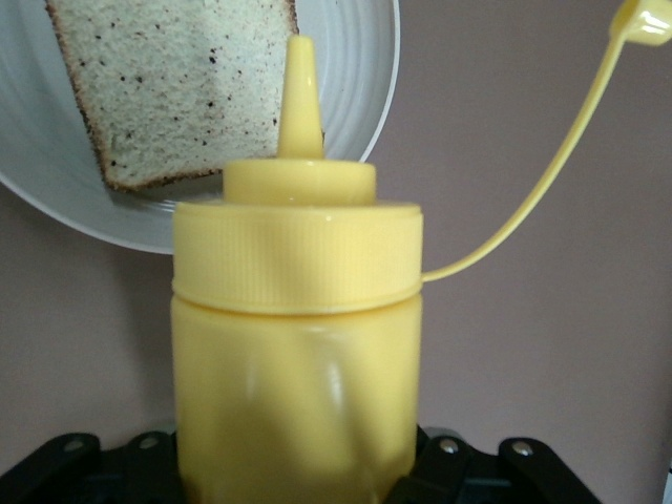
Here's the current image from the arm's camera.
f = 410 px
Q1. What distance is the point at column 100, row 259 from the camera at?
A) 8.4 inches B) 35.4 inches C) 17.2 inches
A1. A

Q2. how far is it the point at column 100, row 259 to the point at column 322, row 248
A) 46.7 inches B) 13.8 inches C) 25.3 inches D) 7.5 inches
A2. D

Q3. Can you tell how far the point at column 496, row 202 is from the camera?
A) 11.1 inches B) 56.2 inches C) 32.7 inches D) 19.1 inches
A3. A

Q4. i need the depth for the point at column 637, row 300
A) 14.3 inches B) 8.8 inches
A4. A

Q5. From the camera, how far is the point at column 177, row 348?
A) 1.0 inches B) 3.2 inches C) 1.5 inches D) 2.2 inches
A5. B

